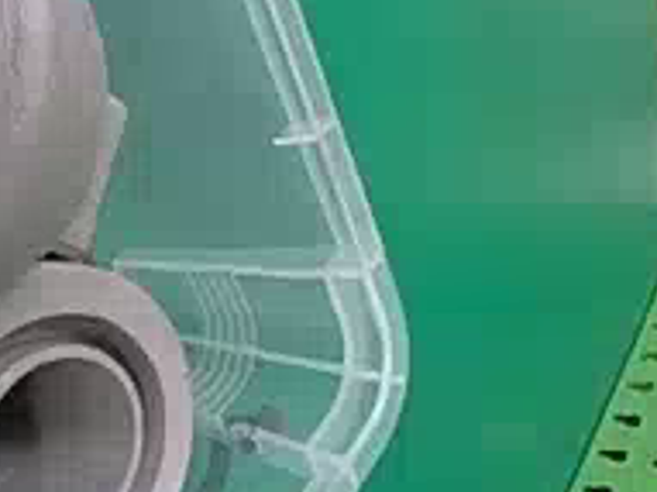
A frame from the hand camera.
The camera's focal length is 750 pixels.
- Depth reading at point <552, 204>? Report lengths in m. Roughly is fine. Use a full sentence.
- Measured from the camera, point <552, 204> is 0.71m away.
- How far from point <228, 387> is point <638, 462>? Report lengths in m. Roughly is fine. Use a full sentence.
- The straight-line distance between point <638, 462> and point <228, 387> is 0.62m.
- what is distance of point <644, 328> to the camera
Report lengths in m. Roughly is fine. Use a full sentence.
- In camera coordinates, point <644, 328> has a depth of 0.92m.
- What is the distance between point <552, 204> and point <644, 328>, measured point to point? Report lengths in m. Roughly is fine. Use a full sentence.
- In the real scene, point <552, 204> and point <644, 328> are separated by 0.30m, point to point.
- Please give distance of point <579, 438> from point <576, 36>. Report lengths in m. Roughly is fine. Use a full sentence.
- Point <576, 36> lies at a distance from point <579, 438> of about 0.40m.
